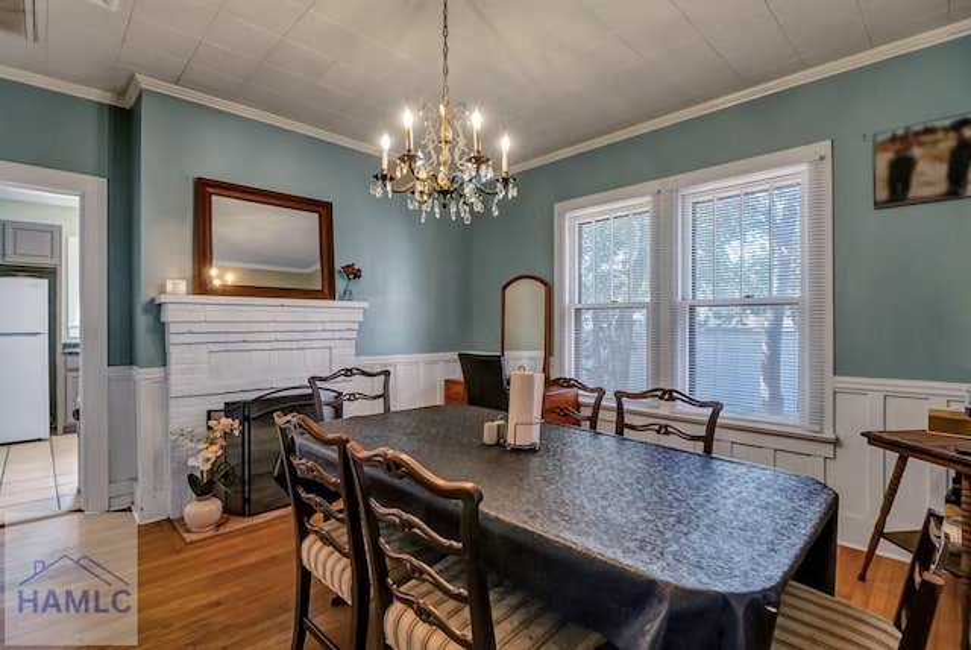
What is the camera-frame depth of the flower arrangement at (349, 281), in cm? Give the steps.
Opposite edges: (350, 262), (351, 300)
Physical size across the line of sight ≈ 31.4 cm
Size in the image = sqrt((351 - 350)^2 + (300 - 262)^2) = 38 px
Focal length ≈ 460 px
Distance = focal length * physical size / size in the image = 460 * 31.4 / 38 = 380.1 cm
